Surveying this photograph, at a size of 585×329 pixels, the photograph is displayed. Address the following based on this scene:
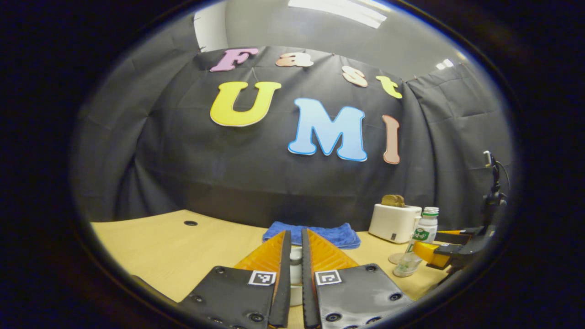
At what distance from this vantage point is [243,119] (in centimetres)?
60.4

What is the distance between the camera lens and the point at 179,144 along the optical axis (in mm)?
551

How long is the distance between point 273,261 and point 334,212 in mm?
568

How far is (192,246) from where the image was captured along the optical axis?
28.3cm

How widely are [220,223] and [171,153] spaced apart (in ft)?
1.54

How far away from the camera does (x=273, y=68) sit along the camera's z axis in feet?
2.21

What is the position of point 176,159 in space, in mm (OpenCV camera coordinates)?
(-572, -52, 544)

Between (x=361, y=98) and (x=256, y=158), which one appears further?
(x=361, y=98)

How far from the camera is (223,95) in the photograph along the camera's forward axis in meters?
0.61

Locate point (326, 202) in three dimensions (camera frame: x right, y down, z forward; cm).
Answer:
(14.1, 16.3, 59.6)

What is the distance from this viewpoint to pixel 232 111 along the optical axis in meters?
0.60

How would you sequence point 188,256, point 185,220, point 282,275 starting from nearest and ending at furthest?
point 282,275
point 188,256
point 185,220

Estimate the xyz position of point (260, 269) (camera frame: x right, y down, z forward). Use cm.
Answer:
(-2.1, 7.3, 7.0)

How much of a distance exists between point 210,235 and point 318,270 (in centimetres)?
48.6

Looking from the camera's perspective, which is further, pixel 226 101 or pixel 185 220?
pixel 226 101

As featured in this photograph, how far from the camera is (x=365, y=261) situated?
0.31 metres

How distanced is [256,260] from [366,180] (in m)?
0.65

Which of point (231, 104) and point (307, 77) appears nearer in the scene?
point (231, 104)

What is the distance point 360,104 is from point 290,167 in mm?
561

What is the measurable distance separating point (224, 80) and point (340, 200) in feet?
3.17

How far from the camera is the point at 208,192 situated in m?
0.56

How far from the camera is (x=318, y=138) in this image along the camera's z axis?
62.3cm

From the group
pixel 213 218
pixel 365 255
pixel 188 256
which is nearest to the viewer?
pixel 188 256
